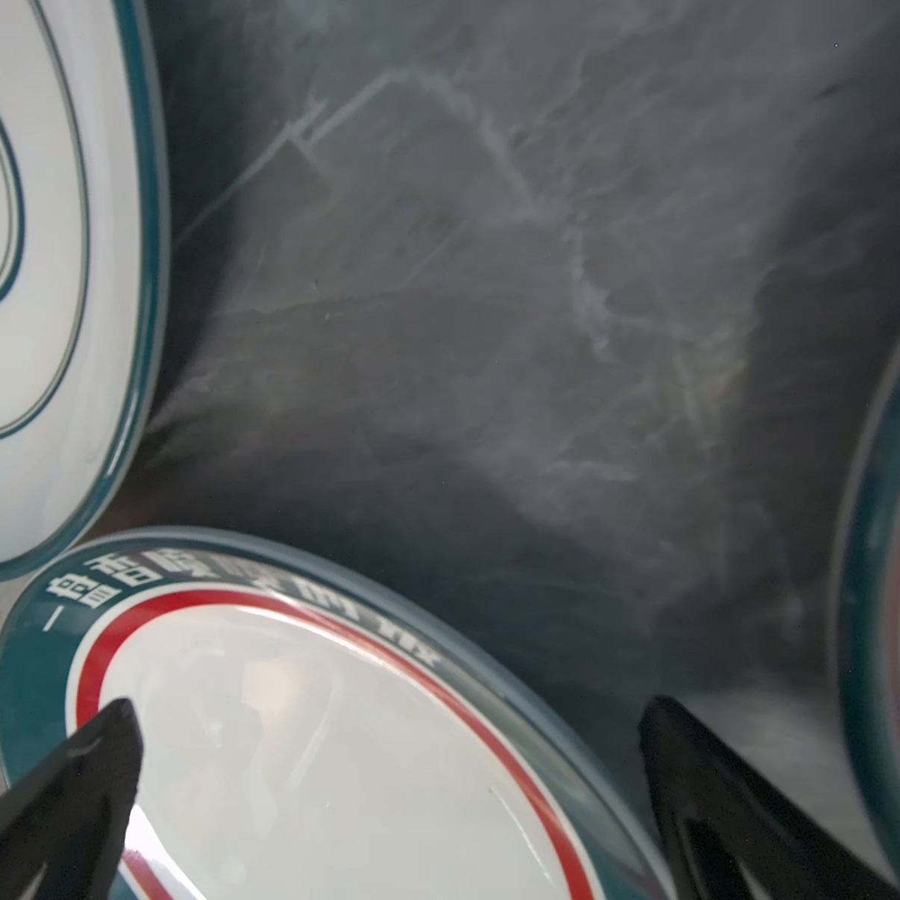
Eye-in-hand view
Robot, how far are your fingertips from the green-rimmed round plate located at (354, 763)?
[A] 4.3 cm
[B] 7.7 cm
[A]
